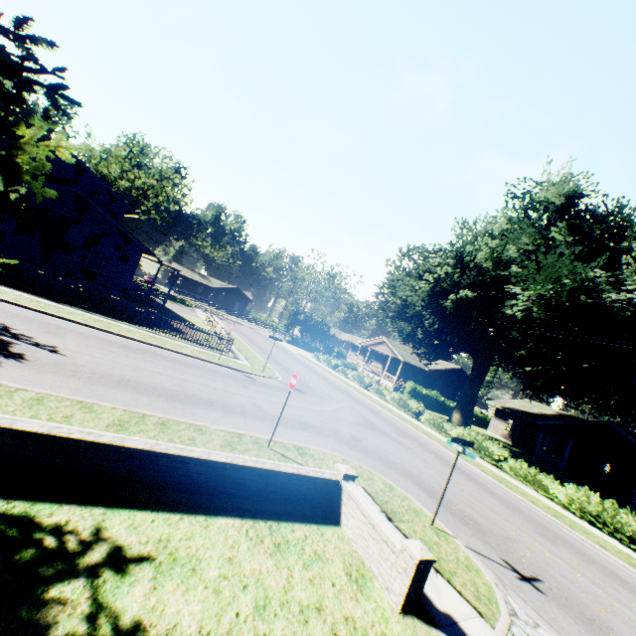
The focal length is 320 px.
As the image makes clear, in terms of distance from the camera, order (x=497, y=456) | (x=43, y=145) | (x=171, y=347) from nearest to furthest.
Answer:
(x=43, y=145), (x=171, y=347), (x=497, y=456)

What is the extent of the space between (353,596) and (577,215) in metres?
27.8

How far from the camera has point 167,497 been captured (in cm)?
570

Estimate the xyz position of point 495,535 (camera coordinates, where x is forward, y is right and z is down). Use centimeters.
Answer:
(992, 553, 677)

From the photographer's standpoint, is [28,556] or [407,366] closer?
[28,556]

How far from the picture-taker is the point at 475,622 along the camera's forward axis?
5609 mm

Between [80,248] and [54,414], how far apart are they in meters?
19.6

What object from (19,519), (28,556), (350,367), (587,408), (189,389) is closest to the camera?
(28,556)

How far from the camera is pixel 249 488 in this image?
6.61m

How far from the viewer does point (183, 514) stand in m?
5.55

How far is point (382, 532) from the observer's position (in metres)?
6.09

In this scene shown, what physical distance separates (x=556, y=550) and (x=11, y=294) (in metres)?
24.4

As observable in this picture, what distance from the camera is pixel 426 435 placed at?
69.4 ft

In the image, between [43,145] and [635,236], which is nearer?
[43,145]

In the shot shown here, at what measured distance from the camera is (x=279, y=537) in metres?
5.95

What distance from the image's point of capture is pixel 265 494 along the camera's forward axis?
6777 mm

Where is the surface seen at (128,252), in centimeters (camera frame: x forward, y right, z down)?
(2380, -1417, -487)

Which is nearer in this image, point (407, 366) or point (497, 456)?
point (497, 456)

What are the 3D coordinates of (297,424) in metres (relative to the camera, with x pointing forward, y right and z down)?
(12.94, -0.83, 4.35)

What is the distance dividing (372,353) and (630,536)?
41845 millimetres

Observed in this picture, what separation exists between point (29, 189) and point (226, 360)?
52.1 feet

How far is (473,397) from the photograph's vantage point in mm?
28469

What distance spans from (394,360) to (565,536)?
1493 inches
